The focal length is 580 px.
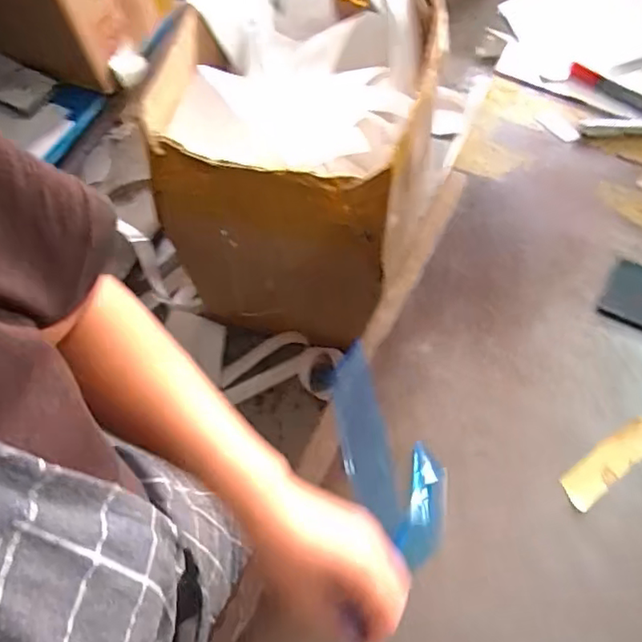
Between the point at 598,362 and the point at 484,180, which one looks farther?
the point at 484,180

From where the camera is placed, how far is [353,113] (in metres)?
1.051

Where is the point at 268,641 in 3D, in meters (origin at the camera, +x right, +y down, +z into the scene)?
(-0.040, 0.250, 0.434)

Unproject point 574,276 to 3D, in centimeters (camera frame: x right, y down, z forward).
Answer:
(25.3, -4.3, 56.2)

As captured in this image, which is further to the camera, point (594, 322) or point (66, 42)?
point (66, 42)

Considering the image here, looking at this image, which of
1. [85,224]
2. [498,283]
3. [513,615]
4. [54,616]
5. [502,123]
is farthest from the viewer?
[502,123]

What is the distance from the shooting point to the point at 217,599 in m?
0.456

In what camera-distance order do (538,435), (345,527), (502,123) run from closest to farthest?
(345,527) < (538,435) < (502,123)

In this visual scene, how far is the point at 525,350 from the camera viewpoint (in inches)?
20.84

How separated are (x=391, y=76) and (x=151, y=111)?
0.414m

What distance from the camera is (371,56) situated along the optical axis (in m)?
1.061

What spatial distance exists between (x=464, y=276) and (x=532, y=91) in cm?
25.1

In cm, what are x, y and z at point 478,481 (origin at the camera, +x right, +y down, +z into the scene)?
(13.9, 14.1, 48.6)

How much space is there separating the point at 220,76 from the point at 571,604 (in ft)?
3.179

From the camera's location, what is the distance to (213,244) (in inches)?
41.49

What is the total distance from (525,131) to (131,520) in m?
0.579

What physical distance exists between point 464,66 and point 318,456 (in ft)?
5.092

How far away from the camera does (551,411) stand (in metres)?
0.504

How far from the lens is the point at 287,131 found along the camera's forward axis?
1.057 metres

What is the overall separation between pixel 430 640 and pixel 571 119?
553 millimetres

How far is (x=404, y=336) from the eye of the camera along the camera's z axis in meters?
0.542

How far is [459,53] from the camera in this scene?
1695mm

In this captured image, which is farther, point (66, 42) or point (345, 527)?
point (66, 42)
